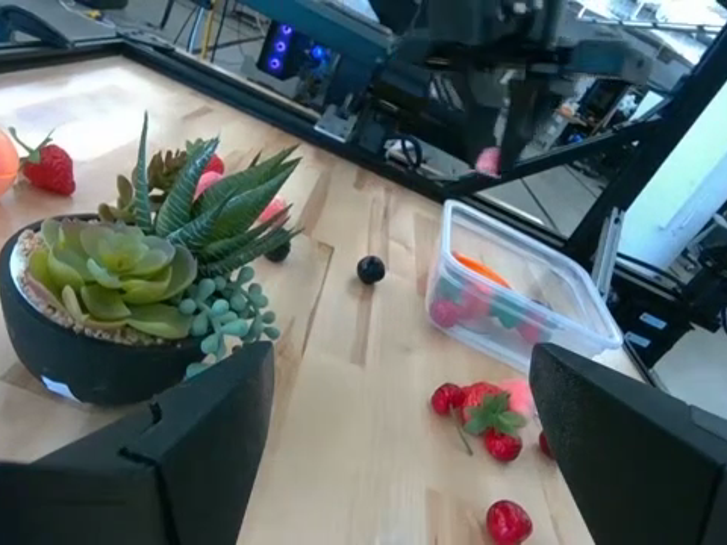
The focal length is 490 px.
(1) Relative to my gripper, is the dark pot located at (111, 373) on the left or the right?
A. right
B. left
Solution: B
(2) What's the distance from the claw tips to the green plant located at (111, 273)?
A. 17 mm
B. 123 mm
C. 64 mm
D. 33 mm
Solution: B
(3) find the forward offset of the strawberry located at (47, 164) from the fingertips along the tool axis
A. 110 mm
B. 238 mm
Solution: B
(4) Does the TCP fall short of the dark pot located at (111, 373) after 40 mm along its heading?
A. Yes
B. No
Solution: A
